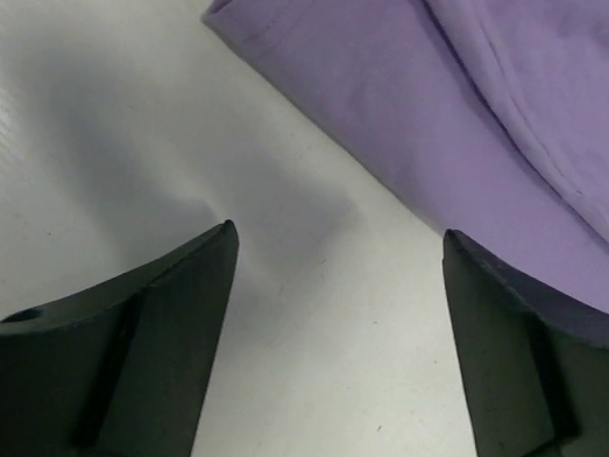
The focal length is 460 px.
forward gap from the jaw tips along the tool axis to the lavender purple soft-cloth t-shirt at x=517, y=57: 11cm
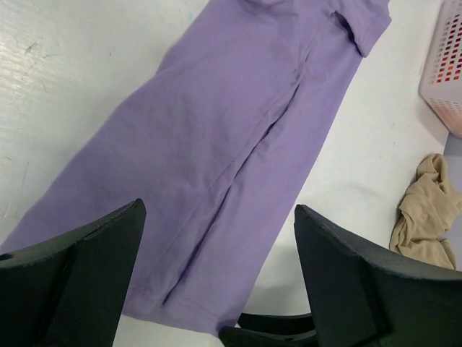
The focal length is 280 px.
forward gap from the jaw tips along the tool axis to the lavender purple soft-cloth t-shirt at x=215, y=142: 12cm
